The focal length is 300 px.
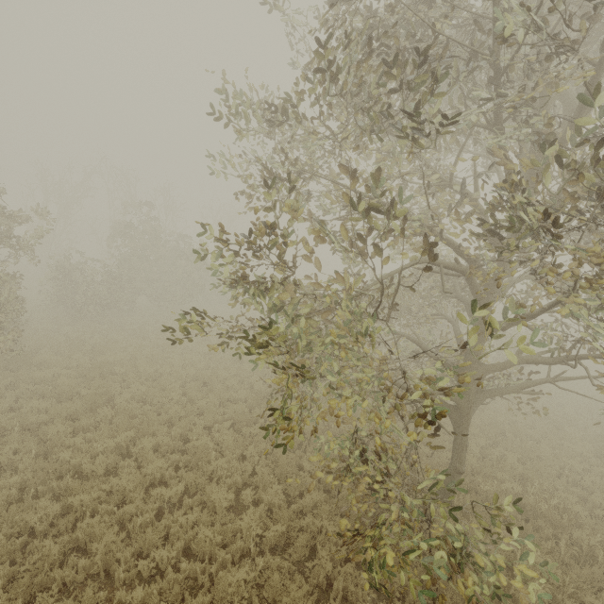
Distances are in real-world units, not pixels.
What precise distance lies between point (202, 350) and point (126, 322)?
5.69m

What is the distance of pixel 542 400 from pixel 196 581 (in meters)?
19.5

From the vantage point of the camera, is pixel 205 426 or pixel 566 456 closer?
pixel 205 426

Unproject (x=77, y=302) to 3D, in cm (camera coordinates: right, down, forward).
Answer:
(-1323, 3, 1783)

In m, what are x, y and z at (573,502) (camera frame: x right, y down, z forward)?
(8.31, 6.14, 9.25)

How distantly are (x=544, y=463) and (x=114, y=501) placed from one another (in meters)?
13.5

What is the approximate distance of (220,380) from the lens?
565 inches

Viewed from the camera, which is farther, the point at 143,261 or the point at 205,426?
the point at 143,261

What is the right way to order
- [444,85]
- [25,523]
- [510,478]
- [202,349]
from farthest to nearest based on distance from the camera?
[202,349] > [510,478] > [444,85] > [25,523]

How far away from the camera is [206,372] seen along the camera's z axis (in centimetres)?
1423

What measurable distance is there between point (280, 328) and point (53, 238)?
32.5 meters

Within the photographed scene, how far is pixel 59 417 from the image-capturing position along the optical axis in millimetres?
9727

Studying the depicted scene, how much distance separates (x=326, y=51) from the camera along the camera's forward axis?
396cm

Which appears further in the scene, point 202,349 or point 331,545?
point 202,349

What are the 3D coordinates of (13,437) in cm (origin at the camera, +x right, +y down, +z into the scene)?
(-784, 368, 821)

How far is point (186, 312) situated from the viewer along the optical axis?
5.83 m

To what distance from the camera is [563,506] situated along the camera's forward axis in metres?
8.70

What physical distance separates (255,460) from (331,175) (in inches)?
325

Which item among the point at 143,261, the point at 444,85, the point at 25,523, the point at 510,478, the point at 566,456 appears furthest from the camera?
the point at 143,261

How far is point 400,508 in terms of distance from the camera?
502 centimetres

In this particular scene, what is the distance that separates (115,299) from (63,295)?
286 cm

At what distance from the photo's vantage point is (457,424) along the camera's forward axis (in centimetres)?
834

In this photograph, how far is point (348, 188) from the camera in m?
6.60
